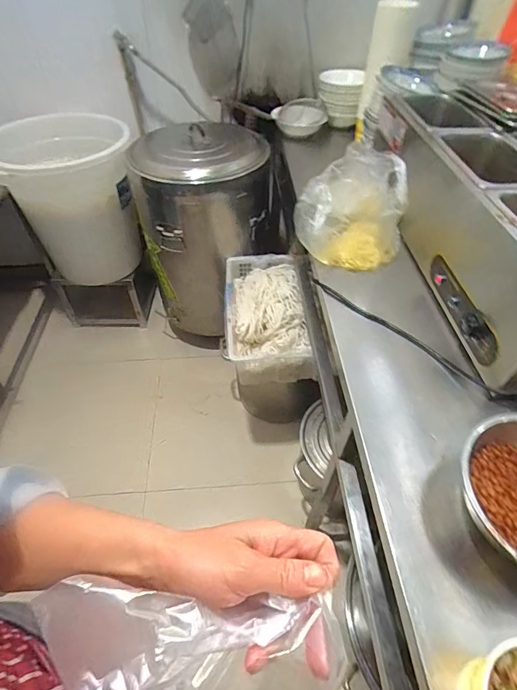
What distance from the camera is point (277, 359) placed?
3.514 ft

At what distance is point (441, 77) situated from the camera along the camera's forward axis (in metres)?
1.034

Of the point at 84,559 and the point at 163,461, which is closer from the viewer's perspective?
the point at 84,559

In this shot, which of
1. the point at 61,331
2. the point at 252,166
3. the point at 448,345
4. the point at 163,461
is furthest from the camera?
the point at 61,331

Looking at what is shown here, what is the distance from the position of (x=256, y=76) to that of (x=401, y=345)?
1.077m

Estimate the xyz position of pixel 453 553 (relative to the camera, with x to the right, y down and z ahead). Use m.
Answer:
(0.287, 0.307, 0.553)

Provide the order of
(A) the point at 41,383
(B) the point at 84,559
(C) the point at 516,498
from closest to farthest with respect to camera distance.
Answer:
(B) the point at 84,559
(C) the point at 516,498
(A) the point at 41,383

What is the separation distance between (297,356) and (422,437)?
43.5cm

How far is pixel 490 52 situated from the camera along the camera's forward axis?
0.991m

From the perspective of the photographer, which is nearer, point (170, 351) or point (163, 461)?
point (163, 461)

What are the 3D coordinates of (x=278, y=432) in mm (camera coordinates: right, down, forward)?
(80, 347, 1492)

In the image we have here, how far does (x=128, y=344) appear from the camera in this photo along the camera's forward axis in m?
1.801

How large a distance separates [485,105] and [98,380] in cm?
170.9

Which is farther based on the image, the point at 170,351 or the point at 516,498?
the point at 170,351

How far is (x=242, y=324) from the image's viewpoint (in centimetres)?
112.4

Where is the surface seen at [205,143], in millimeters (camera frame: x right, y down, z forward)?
(-162, -610, 1138)

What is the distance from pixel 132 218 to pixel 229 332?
0.689 m

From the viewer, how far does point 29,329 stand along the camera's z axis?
1.950m

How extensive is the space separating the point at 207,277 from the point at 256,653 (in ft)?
4.326

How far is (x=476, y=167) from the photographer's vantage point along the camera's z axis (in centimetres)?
83.9

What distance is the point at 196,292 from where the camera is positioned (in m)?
1.516

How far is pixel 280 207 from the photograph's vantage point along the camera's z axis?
171.6cm

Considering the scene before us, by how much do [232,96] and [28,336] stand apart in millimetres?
1460
